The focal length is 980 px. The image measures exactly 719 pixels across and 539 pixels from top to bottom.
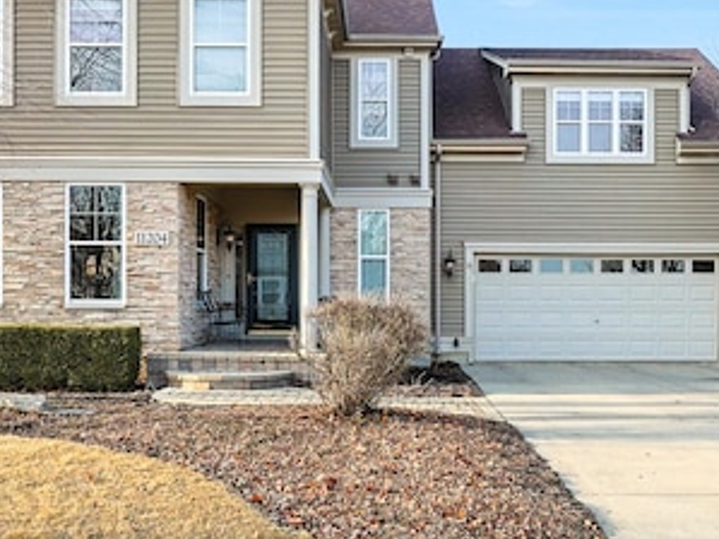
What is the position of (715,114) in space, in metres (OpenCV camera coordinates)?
(6.82, -2.96, 18.35)

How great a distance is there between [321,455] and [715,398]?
6.94m

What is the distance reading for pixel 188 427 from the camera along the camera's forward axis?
9.39 m

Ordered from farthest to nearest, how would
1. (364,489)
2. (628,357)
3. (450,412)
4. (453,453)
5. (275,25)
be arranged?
(628,357) → (275,25) → (450,412) → (453,453) → (364,489)

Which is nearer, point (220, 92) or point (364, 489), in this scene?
point (364, 489)

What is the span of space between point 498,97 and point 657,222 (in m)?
3.87

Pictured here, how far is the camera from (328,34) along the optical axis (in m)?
15.9

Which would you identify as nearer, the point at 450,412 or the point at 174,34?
the point at 450,412

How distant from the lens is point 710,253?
1788 centimetres

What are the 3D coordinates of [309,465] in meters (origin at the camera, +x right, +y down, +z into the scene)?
(-0.39, 1.51, 7.79)

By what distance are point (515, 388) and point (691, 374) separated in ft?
12.5

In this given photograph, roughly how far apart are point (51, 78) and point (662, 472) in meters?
9.74

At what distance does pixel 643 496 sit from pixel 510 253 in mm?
10876

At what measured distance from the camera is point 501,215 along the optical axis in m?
17.9

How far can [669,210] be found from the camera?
17.8 meters

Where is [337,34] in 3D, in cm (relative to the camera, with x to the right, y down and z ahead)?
(-37, -399, 1637)

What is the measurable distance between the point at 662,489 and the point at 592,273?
1083cm

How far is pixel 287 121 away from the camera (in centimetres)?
1356

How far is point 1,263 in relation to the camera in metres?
13.7

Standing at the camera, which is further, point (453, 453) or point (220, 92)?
point (220, 92)

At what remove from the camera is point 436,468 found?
303 inches

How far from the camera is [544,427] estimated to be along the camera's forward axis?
10505 mm

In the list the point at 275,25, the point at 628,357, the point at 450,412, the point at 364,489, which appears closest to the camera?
the point at 364,489
